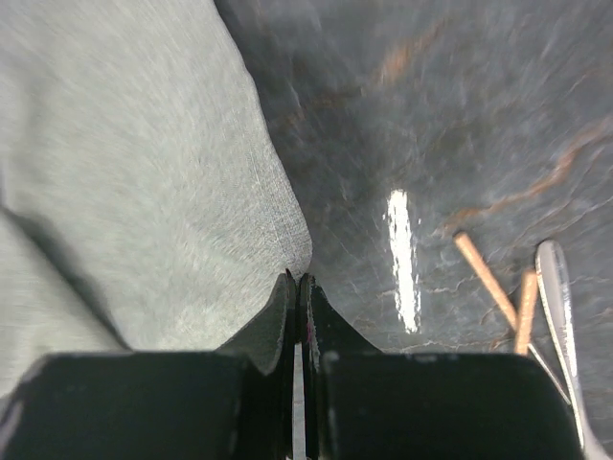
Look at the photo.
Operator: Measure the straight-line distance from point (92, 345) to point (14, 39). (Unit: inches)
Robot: 8.5 inches.
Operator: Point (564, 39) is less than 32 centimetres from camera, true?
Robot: Yep.
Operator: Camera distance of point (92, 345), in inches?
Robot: 11.2 inches.
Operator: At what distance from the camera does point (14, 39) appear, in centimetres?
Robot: 23.5 centimetres.
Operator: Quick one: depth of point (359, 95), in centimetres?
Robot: 22.3 centimetres.
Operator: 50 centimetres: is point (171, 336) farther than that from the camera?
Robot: Nope.
